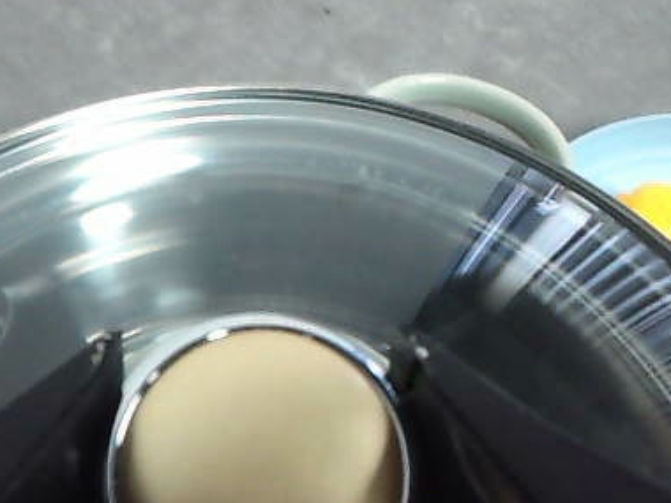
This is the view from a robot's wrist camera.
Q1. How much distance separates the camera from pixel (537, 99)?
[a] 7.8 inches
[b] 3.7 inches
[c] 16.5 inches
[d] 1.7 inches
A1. c

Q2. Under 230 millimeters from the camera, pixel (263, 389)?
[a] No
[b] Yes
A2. b

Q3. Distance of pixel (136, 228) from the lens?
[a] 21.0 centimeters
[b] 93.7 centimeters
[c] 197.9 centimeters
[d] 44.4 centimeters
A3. a

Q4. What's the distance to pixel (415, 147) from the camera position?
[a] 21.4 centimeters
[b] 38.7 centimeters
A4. a

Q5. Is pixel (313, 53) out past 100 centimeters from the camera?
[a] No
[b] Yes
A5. a

